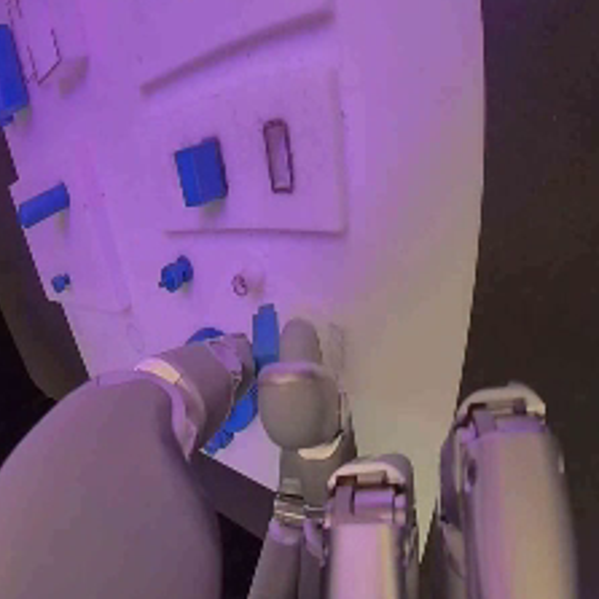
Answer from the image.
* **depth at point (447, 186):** 0.13 meters.
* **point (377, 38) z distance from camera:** 0.12 meters.
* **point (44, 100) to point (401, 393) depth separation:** 0.06 meters.
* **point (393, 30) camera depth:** 0.12 meters.
